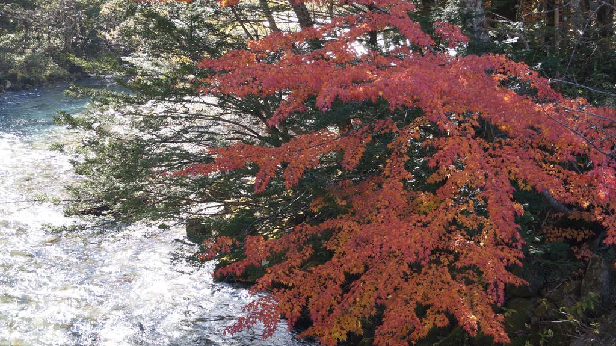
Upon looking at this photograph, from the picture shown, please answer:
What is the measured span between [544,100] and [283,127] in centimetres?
552

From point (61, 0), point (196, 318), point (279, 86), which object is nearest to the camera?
point (279, 86)

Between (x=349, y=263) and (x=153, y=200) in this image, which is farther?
(x=153, y=200)

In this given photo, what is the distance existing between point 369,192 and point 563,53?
21.3 ft

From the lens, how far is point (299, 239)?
29.3ft

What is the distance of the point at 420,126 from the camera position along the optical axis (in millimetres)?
9125

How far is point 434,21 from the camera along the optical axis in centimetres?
1088

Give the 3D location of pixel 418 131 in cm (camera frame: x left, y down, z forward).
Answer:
(-221, -83, 905)

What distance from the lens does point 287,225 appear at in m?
10.9

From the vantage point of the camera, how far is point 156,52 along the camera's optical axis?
10.9 meters

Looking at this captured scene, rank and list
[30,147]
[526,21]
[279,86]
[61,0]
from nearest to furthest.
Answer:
1. [279,86]
2. [526,21]
3. [30,147]
4. [61,0]

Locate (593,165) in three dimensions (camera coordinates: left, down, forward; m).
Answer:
(-4.75, -0.12, 7.51)

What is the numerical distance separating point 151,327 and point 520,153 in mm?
7812

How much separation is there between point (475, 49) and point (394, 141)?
3121 mm

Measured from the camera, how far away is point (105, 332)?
9125 millimetres

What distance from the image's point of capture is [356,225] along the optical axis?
319 inches

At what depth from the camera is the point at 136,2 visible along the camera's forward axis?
10.3 metres

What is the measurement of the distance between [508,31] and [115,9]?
9720 mm

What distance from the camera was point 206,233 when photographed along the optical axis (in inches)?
482

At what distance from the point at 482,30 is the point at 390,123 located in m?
3.60

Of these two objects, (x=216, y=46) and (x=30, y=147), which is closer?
(x=216, y=46)

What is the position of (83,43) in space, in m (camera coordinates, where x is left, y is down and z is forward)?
(15.16, -8.75, 30.52)

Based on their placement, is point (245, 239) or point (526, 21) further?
point (526, 21)
